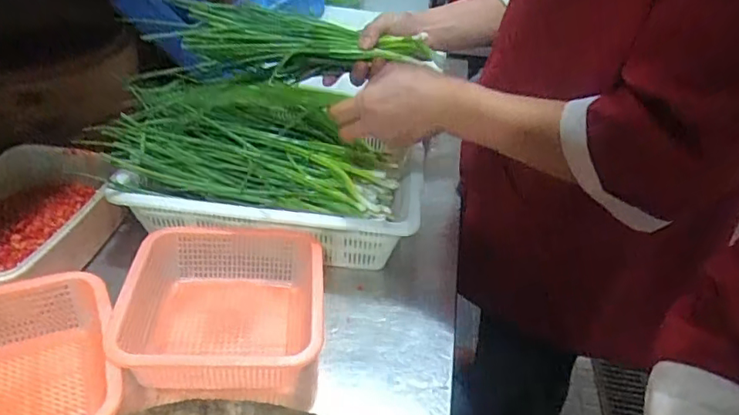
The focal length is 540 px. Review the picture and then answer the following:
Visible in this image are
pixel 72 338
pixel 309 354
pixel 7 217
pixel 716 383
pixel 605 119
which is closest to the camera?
pixel 716 383

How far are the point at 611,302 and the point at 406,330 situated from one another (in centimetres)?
29.8

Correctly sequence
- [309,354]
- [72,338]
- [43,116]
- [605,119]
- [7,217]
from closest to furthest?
[605,119] → [309,354] → [72,338] → [7,217] → [43,116]

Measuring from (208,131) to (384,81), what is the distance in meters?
0.315

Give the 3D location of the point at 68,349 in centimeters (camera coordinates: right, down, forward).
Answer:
(-33.6, 15.8, 60.2)

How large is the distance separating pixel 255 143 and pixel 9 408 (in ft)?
1.367

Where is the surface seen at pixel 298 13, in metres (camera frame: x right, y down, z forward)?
(-0.099, -0.268, 0.747)

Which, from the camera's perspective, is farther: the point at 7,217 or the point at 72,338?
the point at 7,217

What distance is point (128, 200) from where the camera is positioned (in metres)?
0.677

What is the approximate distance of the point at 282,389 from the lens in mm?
572

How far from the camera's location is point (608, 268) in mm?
719

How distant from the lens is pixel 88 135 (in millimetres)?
763

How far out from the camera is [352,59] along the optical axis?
29.52 inches

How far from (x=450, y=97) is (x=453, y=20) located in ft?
0.829

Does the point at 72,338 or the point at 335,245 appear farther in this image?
the point at 335,245

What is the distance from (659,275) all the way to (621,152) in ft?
1.137

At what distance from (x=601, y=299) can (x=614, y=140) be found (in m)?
0.382

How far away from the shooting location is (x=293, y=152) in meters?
0.755

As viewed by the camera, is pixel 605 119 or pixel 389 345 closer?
pixel 605 119

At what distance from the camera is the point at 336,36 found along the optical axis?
74.6 cm

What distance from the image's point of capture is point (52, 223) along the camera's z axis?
0.729 m

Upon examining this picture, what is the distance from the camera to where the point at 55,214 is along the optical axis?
74.8cm

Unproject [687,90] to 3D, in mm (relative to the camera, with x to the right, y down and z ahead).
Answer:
(237, -87, 402)
